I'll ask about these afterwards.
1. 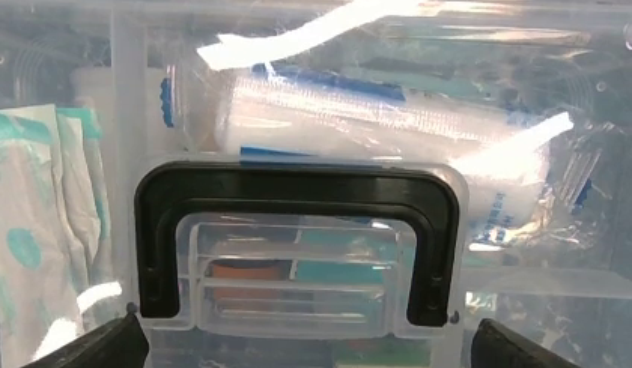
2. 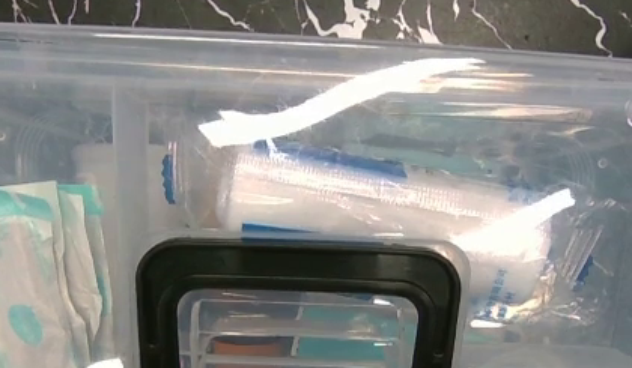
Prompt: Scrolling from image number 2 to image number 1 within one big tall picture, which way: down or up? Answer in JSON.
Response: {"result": "down"}

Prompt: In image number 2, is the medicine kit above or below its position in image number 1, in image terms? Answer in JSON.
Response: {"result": "below"}

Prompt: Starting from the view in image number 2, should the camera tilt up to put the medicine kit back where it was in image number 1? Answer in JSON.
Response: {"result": "no"}

